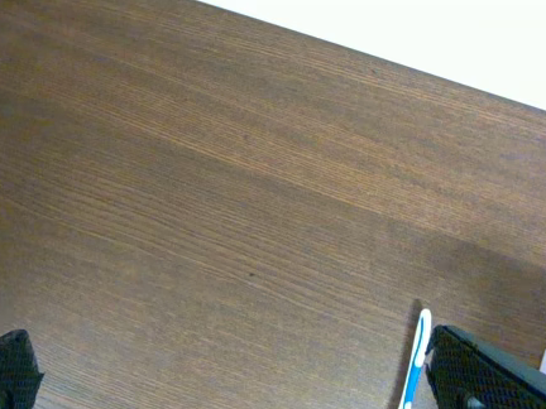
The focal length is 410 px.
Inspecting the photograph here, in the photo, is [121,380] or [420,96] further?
[420,96]

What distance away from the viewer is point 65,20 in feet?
1.285

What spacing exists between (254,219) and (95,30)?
24.5cm

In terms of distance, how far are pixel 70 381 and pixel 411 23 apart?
43.4 centimetres

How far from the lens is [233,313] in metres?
0.364

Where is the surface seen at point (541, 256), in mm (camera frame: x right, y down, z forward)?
(246, 48, 396)

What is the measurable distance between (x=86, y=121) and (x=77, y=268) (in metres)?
0.139

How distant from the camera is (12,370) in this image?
3.17 inches

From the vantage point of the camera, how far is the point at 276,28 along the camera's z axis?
16.09 inches

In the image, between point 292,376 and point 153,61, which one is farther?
point 153,61

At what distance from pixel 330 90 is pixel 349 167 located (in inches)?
3.07

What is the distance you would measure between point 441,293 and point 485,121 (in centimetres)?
17.1

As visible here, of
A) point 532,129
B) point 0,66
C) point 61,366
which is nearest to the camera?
point 61,366

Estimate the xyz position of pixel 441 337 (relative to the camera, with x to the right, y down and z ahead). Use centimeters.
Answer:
(3.7, 3.0, 9.5)

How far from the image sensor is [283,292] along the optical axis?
1.217 feet

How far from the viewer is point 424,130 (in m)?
0.405

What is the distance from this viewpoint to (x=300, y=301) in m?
0.371

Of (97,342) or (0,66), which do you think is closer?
(97,342)

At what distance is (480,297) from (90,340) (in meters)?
0.352

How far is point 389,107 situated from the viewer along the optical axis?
0.406 metres

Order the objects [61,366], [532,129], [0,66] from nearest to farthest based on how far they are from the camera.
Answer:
[61,366] → [0,66] → [532,129]

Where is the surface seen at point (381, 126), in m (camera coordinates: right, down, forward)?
(0.102, -0.074, 0.402)

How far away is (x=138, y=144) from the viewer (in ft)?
1.245
